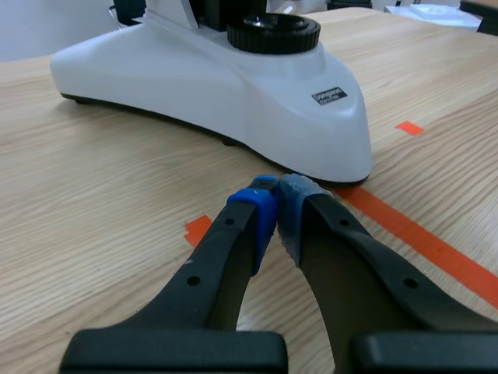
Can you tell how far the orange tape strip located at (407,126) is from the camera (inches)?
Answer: 11.1
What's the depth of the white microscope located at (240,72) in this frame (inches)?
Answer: 7.8
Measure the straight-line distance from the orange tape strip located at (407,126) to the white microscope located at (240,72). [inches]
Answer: 6.8
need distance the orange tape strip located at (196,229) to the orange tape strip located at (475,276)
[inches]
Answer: 6.1
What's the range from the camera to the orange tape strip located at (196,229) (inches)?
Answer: 7.1
